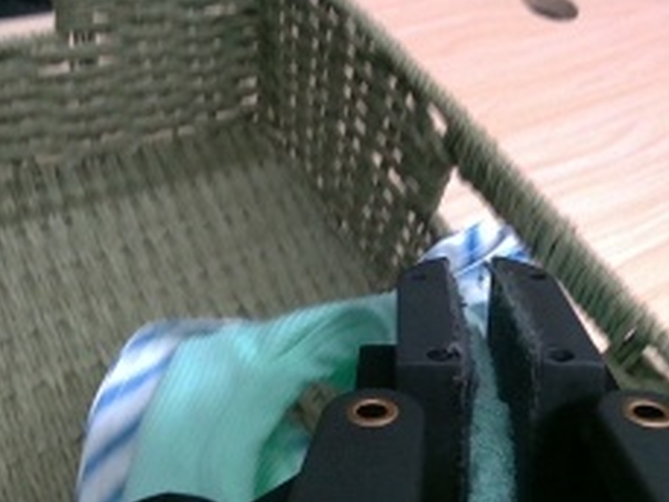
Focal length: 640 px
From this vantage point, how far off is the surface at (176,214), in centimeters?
around 31 centimeters
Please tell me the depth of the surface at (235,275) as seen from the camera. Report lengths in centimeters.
around 29 centimeters
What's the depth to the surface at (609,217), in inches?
around 14 inches
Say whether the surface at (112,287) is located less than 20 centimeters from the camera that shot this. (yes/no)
no
